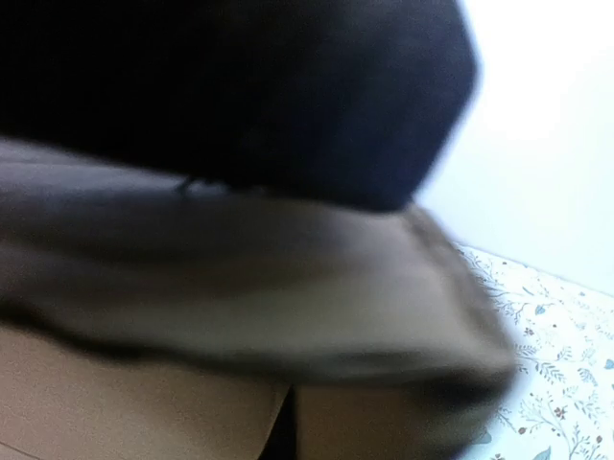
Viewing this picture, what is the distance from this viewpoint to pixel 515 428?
180 mm

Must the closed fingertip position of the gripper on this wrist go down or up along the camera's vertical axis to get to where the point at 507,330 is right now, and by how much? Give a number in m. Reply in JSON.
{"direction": "down", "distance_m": 0.055}

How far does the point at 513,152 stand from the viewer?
40.7cm

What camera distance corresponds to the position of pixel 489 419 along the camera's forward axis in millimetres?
191

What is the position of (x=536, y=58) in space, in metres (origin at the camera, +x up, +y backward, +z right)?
(0.242, -0.344, 0.325)

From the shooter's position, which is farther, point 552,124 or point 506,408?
point 552,124

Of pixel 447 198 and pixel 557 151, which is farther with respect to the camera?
pixel 447 198

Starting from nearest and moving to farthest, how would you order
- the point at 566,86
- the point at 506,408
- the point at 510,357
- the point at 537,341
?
the point at 506,408, the point at 510,357, the point at 537,341, the point at 566,86

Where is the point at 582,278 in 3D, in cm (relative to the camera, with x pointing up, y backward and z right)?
(-8.1, -39.3, 44.1)

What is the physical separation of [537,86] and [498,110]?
7.4 cm

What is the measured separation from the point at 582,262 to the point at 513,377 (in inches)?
12.10

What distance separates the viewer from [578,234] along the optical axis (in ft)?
1.256

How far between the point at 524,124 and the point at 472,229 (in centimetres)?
18.4

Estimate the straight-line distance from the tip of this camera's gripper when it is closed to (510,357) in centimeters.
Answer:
25.8

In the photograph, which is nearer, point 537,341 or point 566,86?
point 537,341

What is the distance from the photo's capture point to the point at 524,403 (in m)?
0.201

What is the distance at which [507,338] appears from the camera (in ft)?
0.910

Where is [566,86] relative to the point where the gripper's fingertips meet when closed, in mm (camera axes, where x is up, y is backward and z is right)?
(254, -241, 365)

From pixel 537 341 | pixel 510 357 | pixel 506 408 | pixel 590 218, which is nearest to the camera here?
pixel 506 408

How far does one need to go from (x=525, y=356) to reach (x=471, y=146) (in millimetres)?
311

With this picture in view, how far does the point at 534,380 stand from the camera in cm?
22.4

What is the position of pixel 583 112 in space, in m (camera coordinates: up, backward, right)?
(0.165, -0.331, 0.393)

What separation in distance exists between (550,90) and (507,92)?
0.066m

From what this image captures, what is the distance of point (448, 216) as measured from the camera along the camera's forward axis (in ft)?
1.603

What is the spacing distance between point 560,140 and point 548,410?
1.200ft

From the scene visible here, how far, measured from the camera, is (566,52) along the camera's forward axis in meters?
0.316
